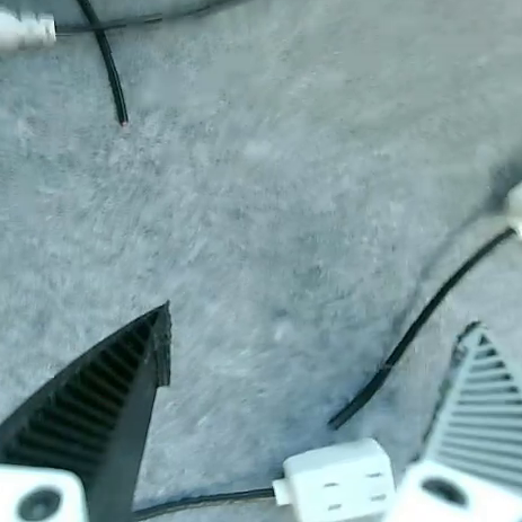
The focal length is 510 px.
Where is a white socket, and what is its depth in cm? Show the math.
Pixel: (339, 476)
Endpoints: (275, 496), (391, 471)
Span in pixels = sqrt((391 - 275)**2 + (496 - 471)**2) = 119 px
Actual span ~ 5.3 cm
Depth = focal length * actual span / span in pixels = 510 * 5.3 / 119 = 22.7 cm
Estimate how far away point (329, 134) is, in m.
0.251
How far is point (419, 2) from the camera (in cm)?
24.3
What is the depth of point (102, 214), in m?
0.253
